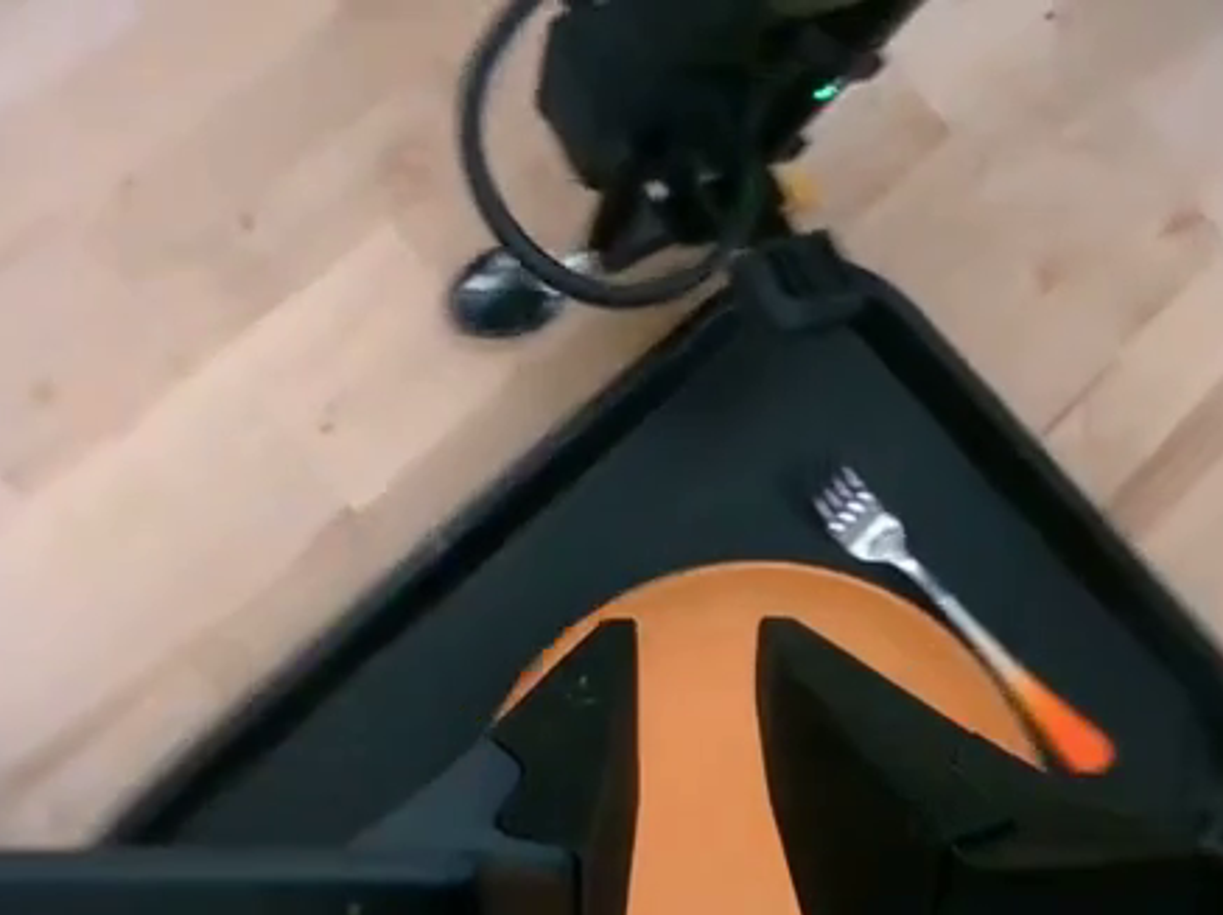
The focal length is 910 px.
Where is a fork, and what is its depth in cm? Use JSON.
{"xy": [868, 533], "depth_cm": 42.0}
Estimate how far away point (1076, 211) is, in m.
0.464
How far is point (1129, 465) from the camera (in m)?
0.448
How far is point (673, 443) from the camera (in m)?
0.414
